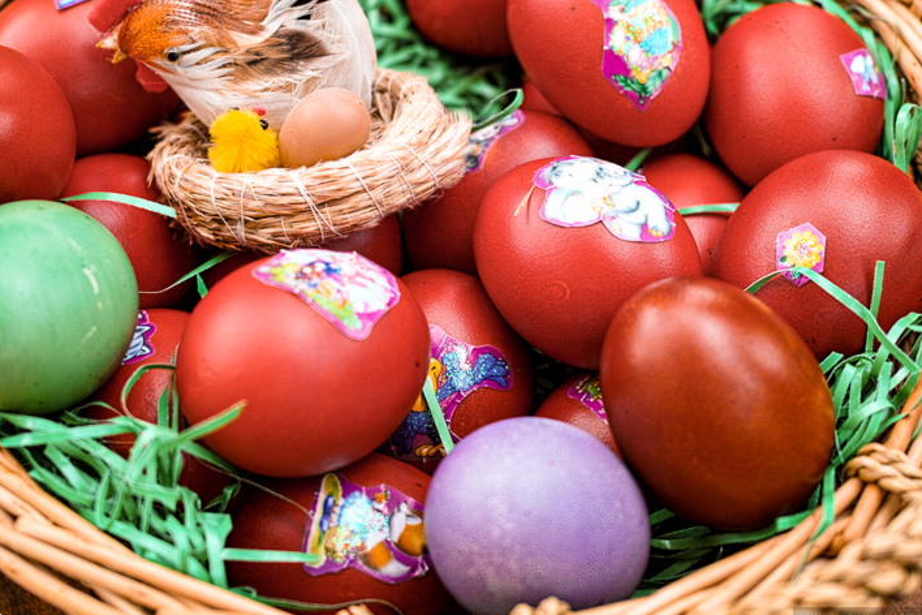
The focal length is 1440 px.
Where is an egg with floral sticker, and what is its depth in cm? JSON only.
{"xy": [305, 361], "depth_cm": 29.3}
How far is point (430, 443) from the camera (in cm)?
33.0
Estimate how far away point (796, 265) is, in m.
0.327
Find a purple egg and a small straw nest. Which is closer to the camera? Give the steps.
Purple egg: at (535, 520), depth ≈ 28.7 cm
Small straw nest: at (323, 188), depth ≈ 33.1 cm
Comparison: 28.7 < 33.1
Answer: purple egg
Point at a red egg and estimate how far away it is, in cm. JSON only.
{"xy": [716, 404], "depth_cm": 28.5}
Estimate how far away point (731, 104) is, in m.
0.371
